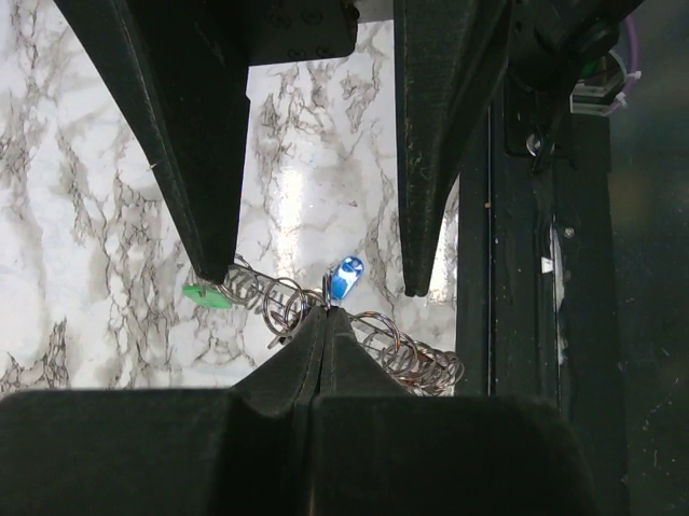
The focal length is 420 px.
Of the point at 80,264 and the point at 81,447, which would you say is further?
the point at 80,264

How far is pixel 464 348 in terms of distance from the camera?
407 millimetres

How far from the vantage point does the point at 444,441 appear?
0.031 metres

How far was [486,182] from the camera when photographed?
17.60 inches

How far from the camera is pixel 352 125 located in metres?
0.454

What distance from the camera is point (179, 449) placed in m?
0.031

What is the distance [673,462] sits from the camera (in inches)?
15.10

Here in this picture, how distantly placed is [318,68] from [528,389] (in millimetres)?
399

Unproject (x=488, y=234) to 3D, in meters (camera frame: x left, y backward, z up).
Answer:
(-0.149, -0.435, 0.024)

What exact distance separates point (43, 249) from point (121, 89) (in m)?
0.401

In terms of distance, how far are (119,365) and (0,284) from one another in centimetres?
14.4

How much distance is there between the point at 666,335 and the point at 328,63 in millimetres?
451

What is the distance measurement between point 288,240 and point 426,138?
0.343m

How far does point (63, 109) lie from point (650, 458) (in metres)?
0.682

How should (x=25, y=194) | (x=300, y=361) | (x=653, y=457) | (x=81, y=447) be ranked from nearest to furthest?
(x=81, y=447), (x=300, y=361), (x=653, y=457), (x=25, y=194)

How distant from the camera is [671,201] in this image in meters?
0.441

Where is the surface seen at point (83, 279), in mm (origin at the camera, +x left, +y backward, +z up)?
(254, -410, -21)

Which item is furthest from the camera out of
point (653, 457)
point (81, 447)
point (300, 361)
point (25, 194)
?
point (25, 194)

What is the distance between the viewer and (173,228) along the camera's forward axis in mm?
423

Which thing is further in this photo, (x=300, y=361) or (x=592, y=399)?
(x=592, y=399)

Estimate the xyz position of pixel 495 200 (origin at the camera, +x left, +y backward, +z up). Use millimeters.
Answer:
(-158, -441, 60)

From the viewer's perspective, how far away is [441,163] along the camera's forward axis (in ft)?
0.311

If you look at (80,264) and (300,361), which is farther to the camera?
(80,264)
